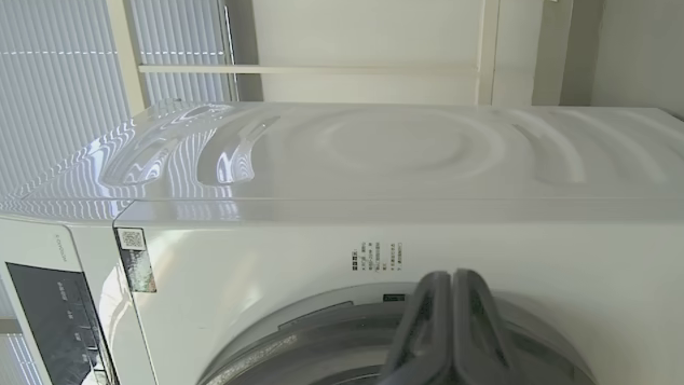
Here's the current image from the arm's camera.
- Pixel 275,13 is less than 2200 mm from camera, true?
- Yep.
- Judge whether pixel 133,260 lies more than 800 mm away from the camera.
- Nope.
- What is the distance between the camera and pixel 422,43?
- The camera is 1185 mm from pixel 422,43.
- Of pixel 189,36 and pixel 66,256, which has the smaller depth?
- Should be pixel 66,256.
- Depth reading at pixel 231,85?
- I'd say 1225 mm.
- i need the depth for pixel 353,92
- Maybe 1218 mm.
